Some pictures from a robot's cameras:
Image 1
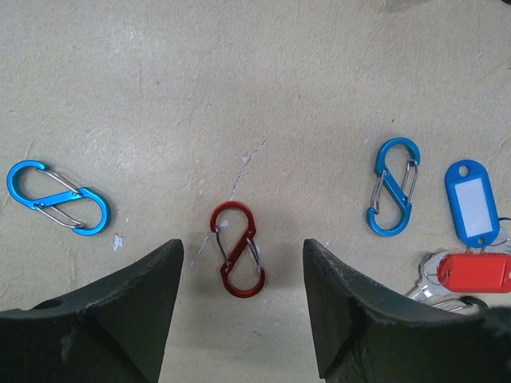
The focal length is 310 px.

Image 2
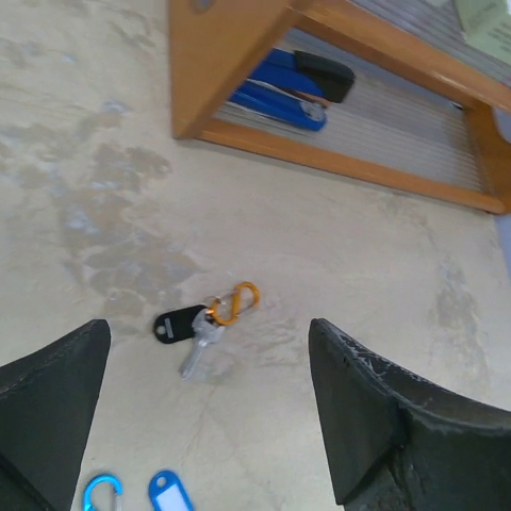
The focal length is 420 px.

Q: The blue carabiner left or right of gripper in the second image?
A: Left.
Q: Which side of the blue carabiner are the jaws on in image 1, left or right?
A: Left.
